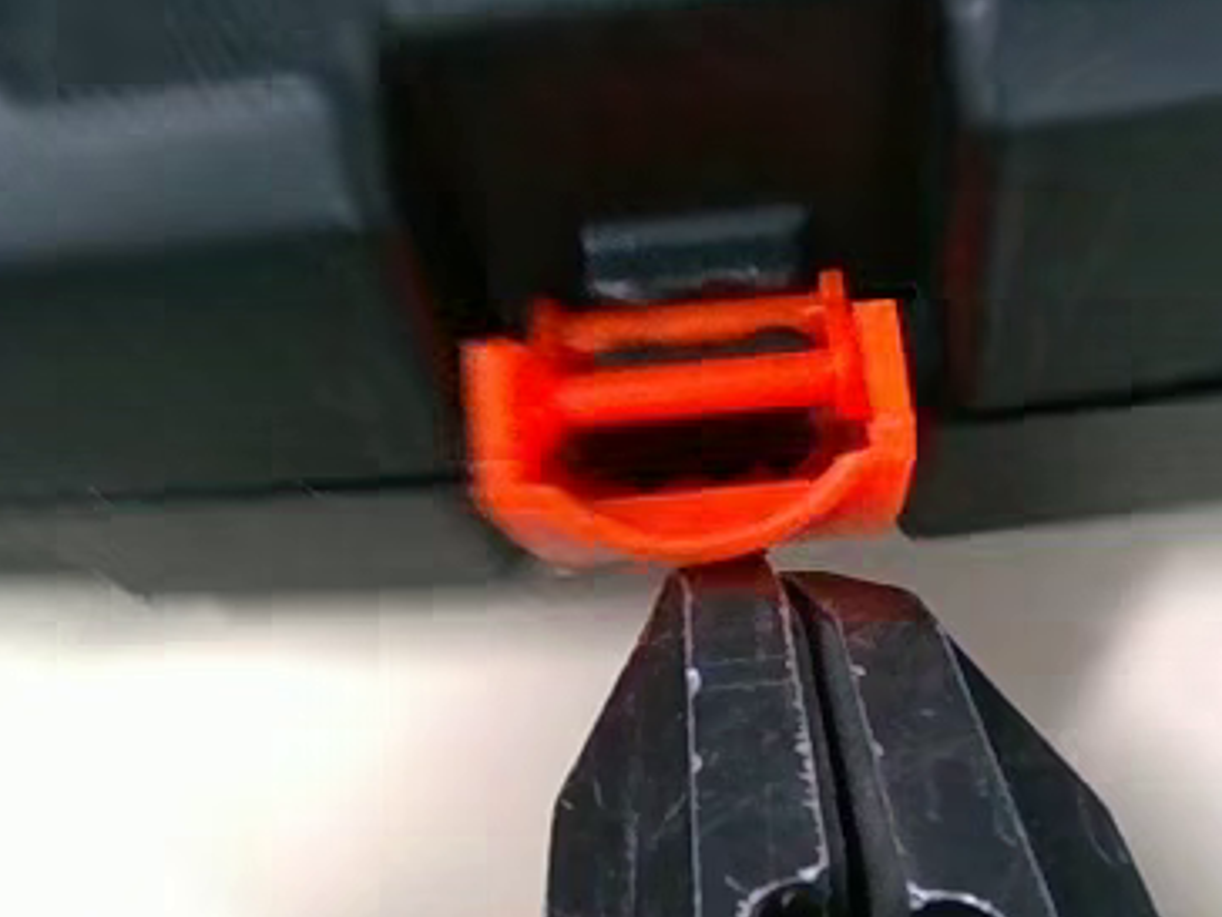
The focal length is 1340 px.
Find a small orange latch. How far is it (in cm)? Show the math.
Pixel: (686, 418)
Edge pixels: (468, 456), (911, 399)
Span in pixels = sqrt((911 - 468)^2 + (456 - 399)^2) = 447 px
True span ≈ 2.6 cm
Distance = focal length * true span / span in pixels = 1340 * 2.6 / 447 = 7.8 cm
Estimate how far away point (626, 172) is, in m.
0.076
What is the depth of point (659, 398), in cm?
8.0
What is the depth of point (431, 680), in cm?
11.6
